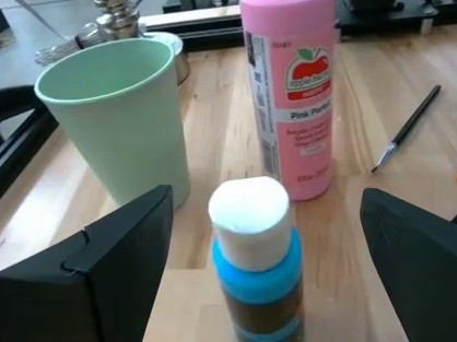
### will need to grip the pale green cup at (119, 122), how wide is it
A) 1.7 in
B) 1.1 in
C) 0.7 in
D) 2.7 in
D) 2.7 in

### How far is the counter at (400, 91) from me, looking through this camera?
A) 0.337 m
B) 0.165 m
A) 0.337 m

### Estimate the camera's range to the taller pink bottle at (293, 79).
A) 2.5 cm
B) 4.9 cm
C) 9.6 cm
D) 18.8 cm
D) 18.8 cm

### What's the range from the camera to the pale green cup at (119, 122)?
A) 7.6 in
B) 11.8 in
A) 7.6 in

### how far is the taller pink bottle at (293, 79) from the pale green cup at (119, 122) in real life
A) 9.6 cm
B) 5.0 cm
A) 9.6 cm

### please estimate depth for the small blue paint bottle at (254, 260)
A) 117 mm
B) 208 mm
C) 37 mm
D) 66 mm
A) 117 mm

